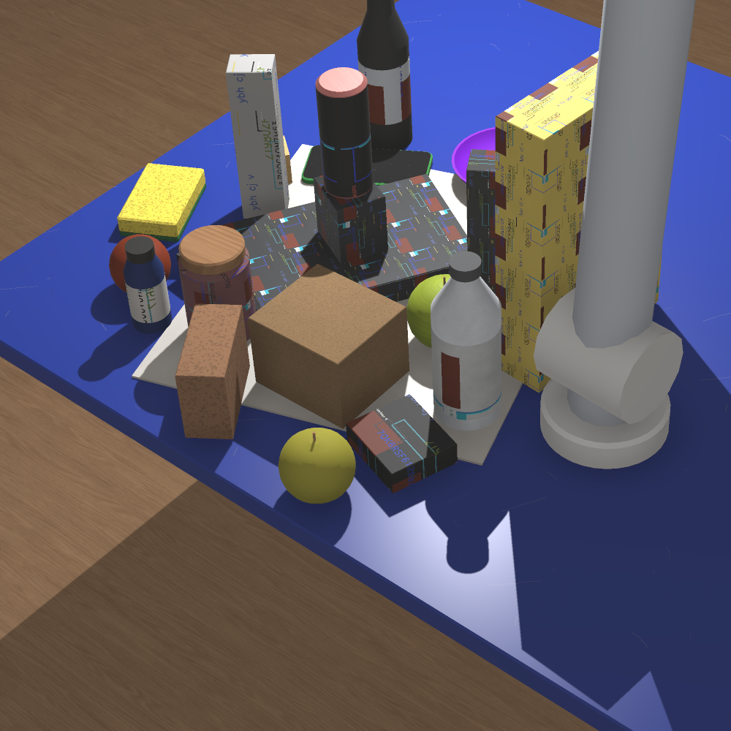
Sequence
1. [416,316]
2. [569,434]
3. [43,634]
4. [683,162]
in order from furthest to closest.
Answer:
1. [43,634]
2. [683,162]
3. [416,316]
4. [569,434]

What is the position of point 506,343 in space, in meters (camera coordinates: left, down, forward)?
(-0.141, -0.022, 1.743)

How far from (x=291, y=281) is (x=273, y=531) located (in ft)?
2.861

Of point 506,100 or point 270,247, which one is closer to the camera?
point 270,247

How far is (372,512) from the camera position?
64.61 inches

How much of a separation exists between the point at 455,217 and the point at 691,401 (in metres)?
0.384

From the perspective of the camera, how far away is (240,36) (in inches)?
146.54

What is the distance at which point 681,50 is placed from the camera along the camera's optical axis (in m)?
1.417

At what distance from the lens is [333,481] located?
161.4 cm

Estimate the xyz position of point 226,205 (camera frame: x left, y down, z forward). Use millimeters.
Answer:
(161, -186, 2013)

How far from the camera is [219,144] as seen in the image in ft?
6.905

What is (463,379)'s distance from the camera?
1665 mm

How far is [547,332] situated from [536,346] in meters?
0.019

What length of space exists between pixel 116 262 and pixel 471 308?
44.0cm

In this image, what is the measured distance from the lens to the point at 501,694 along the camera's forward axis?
2404mm

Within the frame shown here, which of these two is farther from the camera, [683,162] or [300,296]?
[683,162]

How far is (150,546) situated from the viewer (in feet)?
8.668
